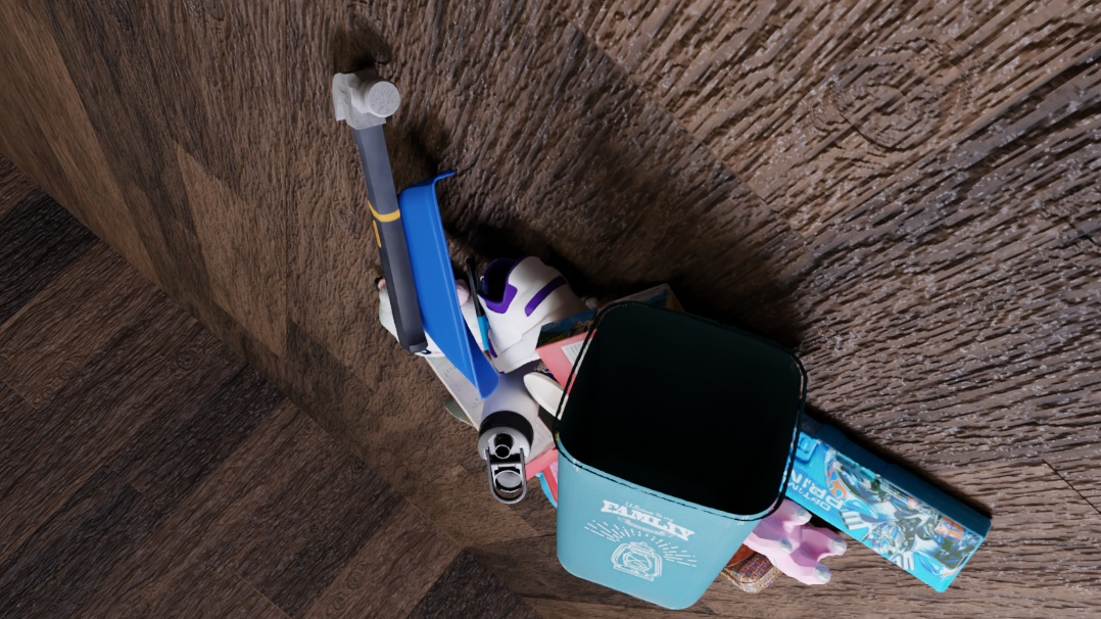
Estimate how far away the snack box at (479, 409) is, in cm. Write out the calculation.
Opposite edges: (423, 357), (555, 460)
Physical size across the line of sight ~ 22.6 cm
Size in pixels = sqrt((555 - 423)**2 + (460 - 357)**2) = 167 px
Focal length ~ 940 px
Distance = focal length * physical size / size in pixels = 940 * 22.6 / 167 = 127.2 cm
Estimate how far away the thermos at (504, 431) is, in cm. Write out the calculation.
Opposite edges: (519, 374), (496, 499)
Physical size across the line of sight ~ 15.4 cm
Size in pixels = sqrt((519 - 496)**2 + (499 - 374)**2) = 127 px
Distance = focal length * physical size / size in pixels = 940 * 15.4 / 127 = 114.0 cm
